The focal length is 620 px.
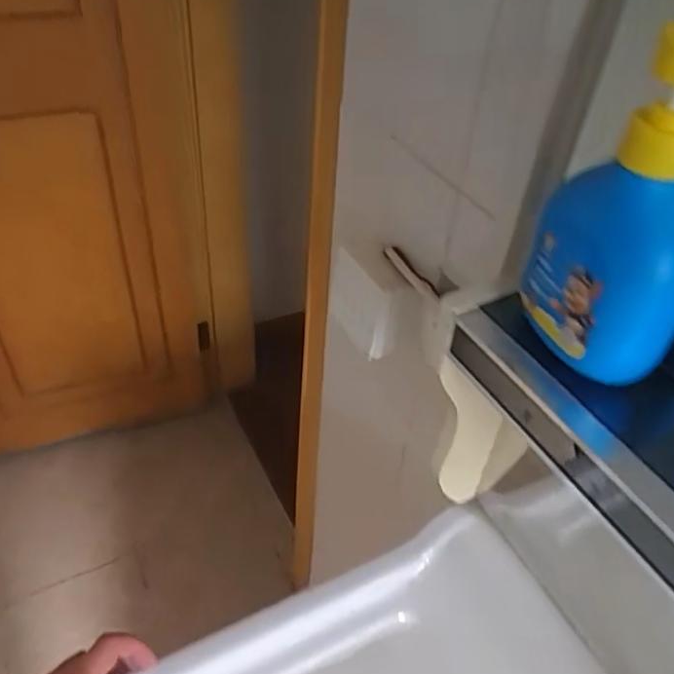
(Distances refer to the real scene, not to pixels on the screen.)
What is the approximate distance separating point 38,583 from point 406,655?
3.897ft

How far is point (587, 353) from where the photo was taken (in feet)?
1.06

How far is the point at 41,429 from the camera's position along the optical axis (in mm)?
1588

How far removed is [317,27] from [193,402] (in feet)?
4.67

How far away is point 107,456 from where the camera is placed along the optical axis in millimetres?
1611

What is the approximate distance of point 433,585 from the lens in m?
0.57

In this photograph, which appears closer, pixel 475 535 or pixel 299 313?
pixel 475 535

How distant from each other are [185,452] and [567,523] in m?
1.18

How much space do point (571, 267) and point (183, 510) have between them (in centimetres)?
144.0

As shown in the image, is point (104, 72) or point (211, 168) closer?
point (104, 72)

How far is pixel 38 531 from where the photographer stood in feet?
4.89

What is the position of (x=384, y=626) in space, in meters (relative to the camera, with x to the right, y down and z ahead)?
(0.041, 0.255, 0.558)

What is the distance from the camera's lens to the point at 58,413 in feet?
5.24

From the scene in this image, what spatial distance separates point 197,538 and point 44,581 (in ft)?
1.17

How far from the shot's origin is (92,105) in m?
1.13

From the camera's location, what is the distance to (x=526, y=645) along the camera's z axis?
0.54 m

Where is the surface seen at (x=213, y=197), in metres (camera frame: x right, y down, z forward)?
(-0.306, -0.348, 1.526)

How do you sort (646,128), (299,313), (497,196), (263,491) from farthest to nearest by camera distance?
(299,313), (263,491), (497,196), (646,128)

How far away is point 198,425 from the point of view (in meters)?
1.67

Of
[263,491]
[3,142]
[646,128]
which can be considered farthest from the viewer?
[263,491]

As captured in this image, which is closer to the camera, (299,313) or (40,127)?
(40,127)

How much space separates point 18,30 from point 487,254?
0.89 metres

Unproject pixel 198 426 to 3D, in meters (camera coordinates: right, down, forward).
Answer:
(-0.373, 0.237, 1.666)
